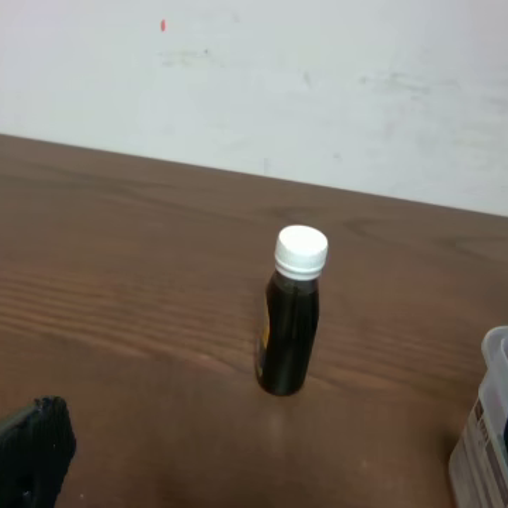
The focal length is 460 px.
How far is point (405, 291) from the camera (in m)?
0.43
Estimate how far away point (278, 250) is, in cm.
26.5
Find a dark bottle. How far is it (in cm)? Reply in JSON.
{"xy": [301, 247], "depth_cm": 26.0}
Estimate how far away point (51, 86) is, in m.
0.59
